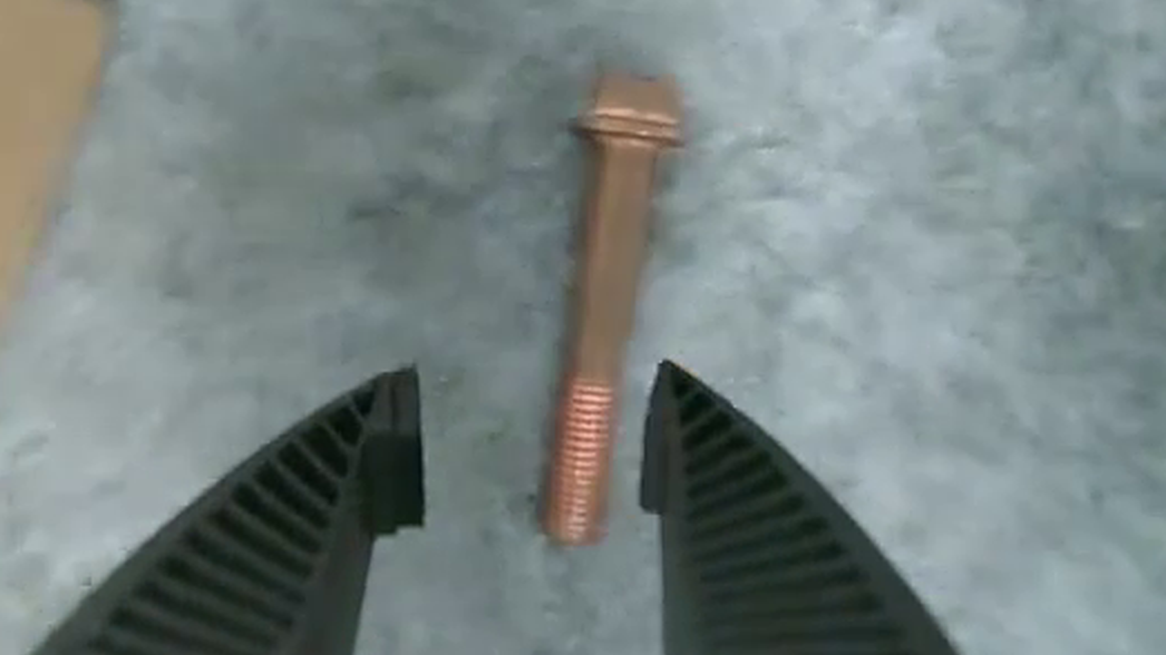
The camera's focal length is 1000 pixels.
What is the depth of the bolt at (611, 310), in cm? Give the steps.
True span ~ 7.5 cm
Edges: (590, 543), (633, 74)
Apparent span = sqrt((633 - 590)**2 + (543 - 74)**2) = 471 px
Depth = focal length * true span / apparent span = 1000 * 7.5 / 471 = 15.9 cm
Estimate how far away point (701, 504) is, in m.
0.09
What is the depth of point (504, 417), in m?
0.17
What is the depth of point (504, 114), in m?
0.17
